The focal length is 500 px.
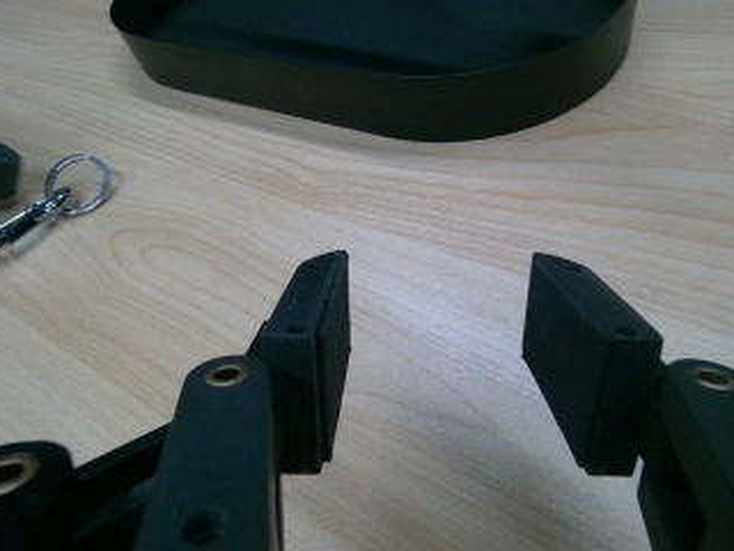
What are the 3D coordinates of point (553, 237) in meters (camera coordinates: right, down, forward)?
(0.062, -0.013, 0.161)

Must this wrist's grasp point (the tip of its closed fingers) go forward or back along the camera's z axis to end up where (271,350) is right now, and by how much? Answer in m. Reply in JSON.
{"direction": "back", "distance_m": 0.038}

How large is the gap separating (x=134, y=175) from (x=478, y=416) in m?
0.195

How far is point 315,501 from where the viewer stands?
12.9cm

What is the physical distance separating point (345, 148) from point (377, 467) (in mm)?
135

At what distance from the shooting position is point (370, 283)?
0.168m

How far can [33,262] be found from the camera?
217 mm

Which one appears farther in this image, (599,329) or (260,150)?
(260,150)

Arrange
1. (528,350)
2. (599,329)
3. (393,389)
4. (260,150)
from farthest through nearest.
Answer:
1. (260,150)
2. (393,389)
3. (528,350)
4. (599,329)

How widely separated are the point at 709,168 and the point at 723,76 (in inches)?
2.17

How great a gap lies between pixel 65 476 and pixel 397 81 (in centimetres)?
16.6

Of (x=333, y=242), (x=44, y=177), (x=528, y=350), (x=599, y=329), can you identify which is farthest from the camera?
(x=44, y=177)

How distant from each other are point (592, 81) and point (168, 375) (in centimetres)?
19.1

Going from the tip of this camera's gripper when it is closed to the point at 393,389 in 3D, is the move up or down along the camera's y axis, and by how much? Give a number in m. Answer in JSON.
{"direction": "down", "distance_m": 0.026}

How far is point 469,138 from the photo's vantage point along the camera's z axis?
0.198m

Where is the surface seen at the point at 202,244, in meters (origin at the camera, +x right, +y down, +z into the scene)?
(-0.064, -0.012, 0.199)

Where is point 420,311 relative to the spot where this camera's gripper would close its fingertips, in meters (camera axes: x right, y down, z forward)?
(0.001, 0.005, 0.045)

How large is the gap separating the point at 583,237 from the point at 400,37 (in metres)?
0.159

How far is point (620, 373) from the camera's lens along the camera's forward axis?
68mm

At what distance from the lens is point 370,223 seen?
184mm

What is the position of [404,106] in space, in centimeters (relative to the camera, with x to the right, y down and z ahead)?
(1.5, -6.6, 19.5)

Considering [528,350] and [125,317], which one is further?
[125,317]

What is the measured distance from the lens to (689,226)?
0.151m

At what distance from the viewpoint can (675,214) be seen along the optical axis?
0.155 metres

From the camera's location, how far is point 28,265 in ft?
0.710

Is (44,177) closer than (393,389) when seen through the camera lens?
No

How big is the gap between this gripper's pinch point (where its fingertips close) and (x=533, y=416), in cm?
4.4
